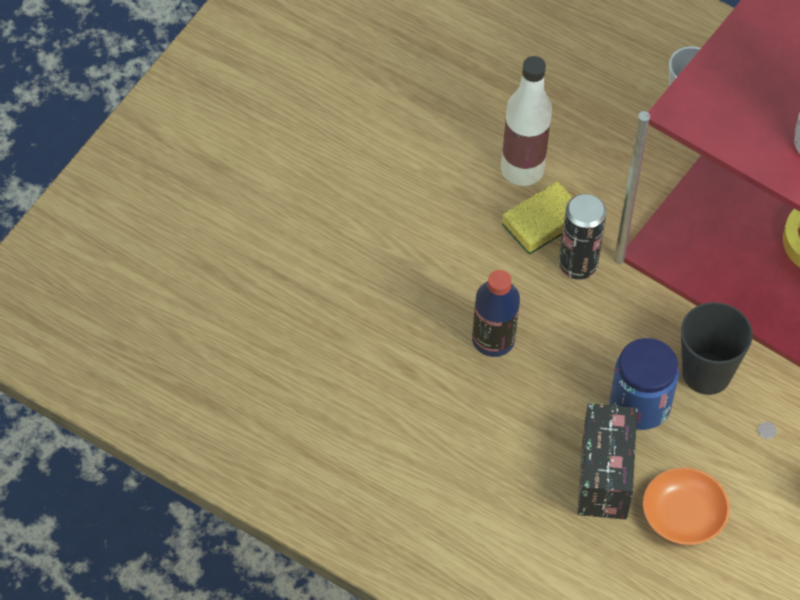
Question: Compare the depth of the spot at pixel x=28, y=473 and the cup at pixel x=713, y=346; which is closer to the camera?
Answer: The cup at pixel x=713, y=346

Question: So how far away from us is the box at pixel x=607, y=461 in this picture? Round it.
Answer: 3.3 m

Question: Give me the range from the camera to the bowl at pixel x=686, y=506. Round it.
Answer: 3.4 m

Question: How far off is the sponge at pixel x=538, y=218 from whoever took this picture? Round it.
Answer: 3.6 m

